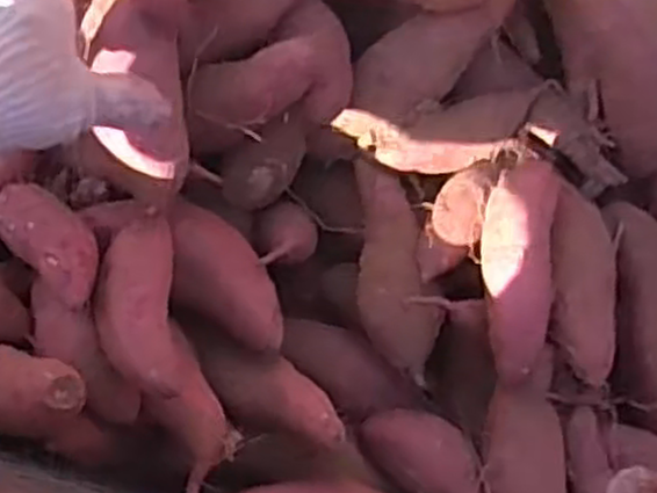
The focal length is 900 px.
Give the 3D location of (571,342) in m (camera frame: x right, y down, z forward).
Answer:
(0.136, 0.054, 0.511)

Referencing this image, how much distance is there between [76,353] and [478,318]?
224 millimetres

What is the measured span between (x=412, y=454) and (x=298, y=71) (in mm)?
229

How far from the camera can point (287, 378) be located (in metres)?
0.508

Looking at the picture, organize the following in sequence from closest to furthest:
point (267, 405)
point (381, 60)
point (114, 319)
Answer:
point (114, 319), point (267, 405), point (381, 60)

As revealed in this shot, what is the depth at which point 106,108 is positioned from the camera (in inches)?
15.99

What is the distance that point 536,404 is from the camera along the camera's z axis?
523 mm

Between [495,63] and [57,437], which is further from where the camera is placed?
[495,63]

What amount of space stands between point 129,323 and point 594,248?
273 millimetres

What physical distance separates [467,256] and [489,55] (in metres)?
0.128

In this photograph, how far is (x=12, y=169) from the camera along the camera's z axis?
543 millimetres

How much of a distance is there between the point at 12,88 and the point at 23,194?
6.94 inches

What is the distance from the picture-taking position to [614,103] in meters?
0.571

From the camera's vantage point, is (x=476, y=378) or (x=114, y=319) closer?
(x=114, y=319)

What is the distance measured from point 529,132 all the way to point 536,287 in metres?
0.128

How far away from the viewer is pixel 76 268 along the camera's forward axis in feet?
1.496

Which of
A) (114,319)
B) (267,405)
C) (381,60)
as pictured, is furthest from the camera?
(381,60)

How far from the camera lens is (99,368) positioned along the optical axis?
0.472 metres

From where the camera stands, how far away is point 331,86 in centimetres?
52.9

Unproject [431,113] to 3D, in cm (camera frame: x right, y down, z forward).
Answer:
(6.3, -8.2, 56.1)

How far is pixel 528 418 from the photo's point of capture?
0.521 meters

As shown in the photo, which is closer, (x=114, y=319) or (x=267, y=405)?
(x=114, y=319)

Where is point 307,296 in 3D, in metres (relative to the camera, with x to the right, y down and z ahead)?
(-0.015, 0.033, 0.595)
